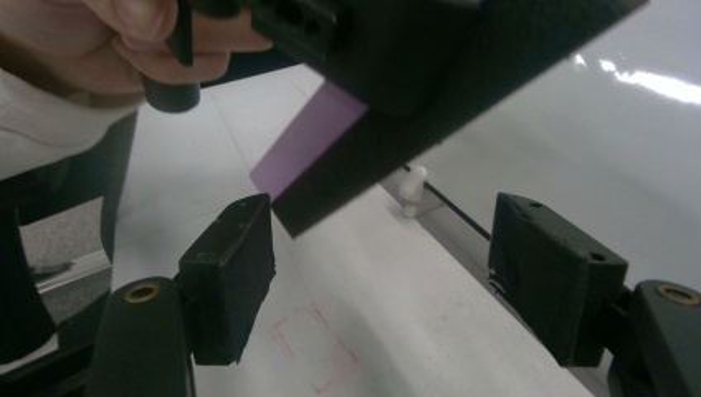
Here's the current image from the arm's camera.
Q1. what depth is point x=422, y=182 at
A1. Around 222 mm.

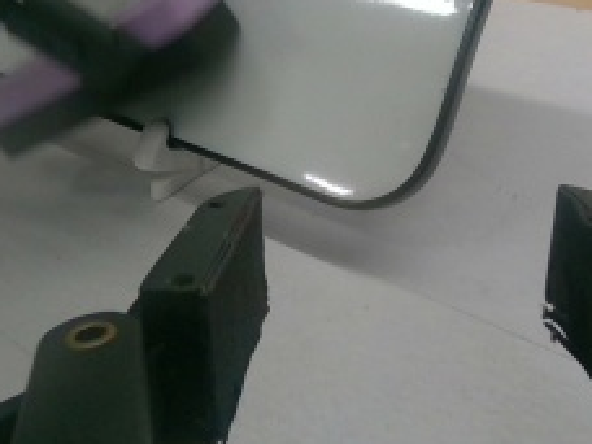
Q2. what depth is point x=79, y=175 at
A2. Around 282 mm.

